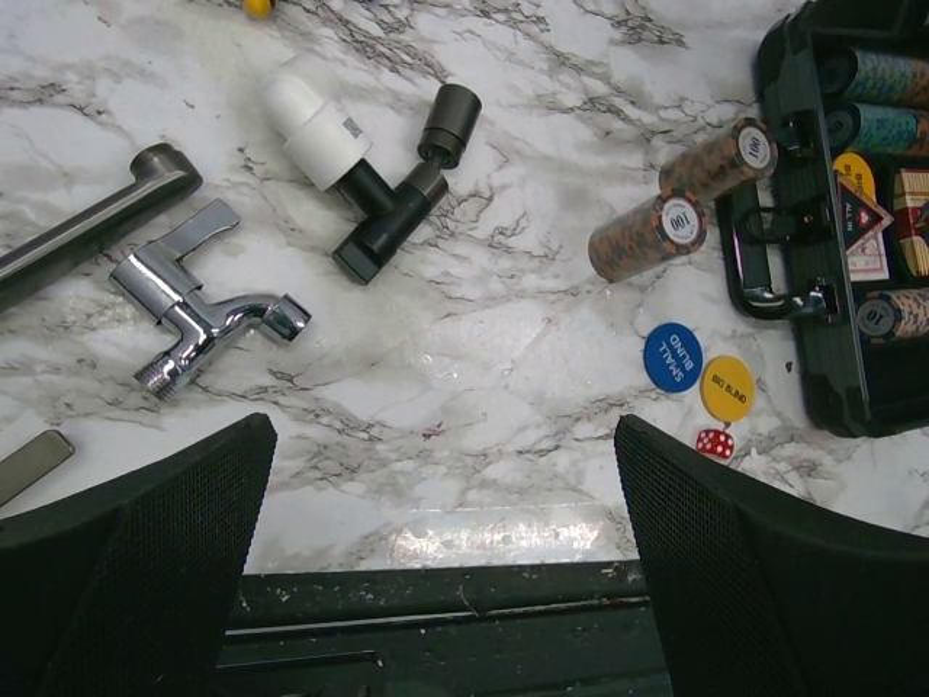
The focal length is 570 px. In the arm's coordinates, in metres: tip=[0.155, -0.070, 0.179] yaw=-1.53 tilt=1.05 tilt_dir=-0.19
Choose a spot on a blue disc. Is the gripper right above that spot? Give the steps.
Blue disc: at (672, 347)
Where the gripper would land: (341, 429)
Gap right in the picture ≈ 0.224 m
Gap up in the picture ≈ 0.055 m
Picture right, in the arm's axes = (cos(yaw), sin(yaw)) = (cos(-1.53), sin(-1.53)) = (0.041, -0.999)
Picture up, in the arm's axes = (-sin(yaw), cos(yaw)) = (0.999, 0.041)
Move = gap right * picture right + gap up * picture up = 0.224 * (0.041, -0.999) + 0.055 * (0.999, 0.041) = (0.064, -0.222) m
New position = tip + move = (0.155, -0.070) + (0.064, -0.222) = (0.219, -0.292) m
Distance to move = sqrt(0.064^2 + (-0.222)^2) = 0.231 m
Lined up (within 0.02 m)? 0.231 >= 0.02, so no
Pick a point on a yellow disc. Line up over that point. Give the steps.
Yellow disc: at (727, 384)
Where the gripper would land: (341, 429)
Gap right in the picture ≈ 0.274 m
Gap up in the picture ≈ 0.032 m
Picture right, in the arm's axes = (cos(yaw), sin(yaw)) = (cos(-1.53), sin(-1.53)) = (0.041, -0.999)
Picture up, in the arm's axes = (-sin(yaw), cos(yaw)) = (0.999, 0.041)
Move = gap right * picture right + gap up * picture up = 0.274 * (0.041, -0.999) + 0.032 * (0.999, 0.041) = (0.043, -0.272) m
New position = tip + move = (0.155, -0.070) + (0.043, -0.272) = (0.198, -0.342) m
Distance to move = sqrt(0.043^2 + (-0.272)^2) = 0.275 m
Lined up already (within 0.02 m)? 0.275 >= 0.02, so no
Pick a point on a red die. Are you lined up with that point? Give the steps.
Red die: at (714, 442)
Where the gripper would land: (341, 429)
Gap right in the picture ≈ 0.249 m
Gap up in the picture ≈ -0.009 m
Picture right, in the arm's axes = (cos(yaw), sin(yaw)) = (cos(-1.53), sin(-1.53)) = (0.041, -0.999)
Picture up, in the arm's axes = (-sin(yaw), cos(yaw)) = (0.999, 0.041)
Move = gap right * picture right + gap up * picture up = 0.249 * (0.041, -0.999) + (-0.009) * (0.999, 0.041) = (0.001, -0.249) m
New position = tip + move = (0.155, -0.070) + (0.001, -0.249) = (0.156, -0.319) m
Distance to move = sqrt(0.001^2 + (-0.249)^2) = 0.249 m
Lined up (within 0.02 m)? 0.249 >= 0.02, so no
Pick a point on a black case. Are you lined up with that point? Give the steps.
Black case: at (862, 391)
Where the gripper would land: (341, 429)
Gap right in the picture ≈ 0.351 m
Gap up in the picture ≈ 0.025 m
Picture right, in the arm's axes = (cos(yaw), sin(yaw)) = (cos(-1.53), sin(-1.53)) = (0.041, -0.999)
Picture up, in the arm's axes = (-sin(yaw), cos(yaw)) = (0.999, 0.041)
Move = gap right * picture right + gap up * picture up = 0.351 * (0.041, -0.999) + 0.025 * (0.999, 0.041) = (0.039, -0.350) m
New position = tip + move = (0.155, -0.070) + (0.039, -0.350) = (0.194, -0.420) m
Distance to move = sqrt(0.039^2 + (-0.350)^2) = 0.352 m
Lined up (within 0.02 m)? 0.352 >= 0.02, so no
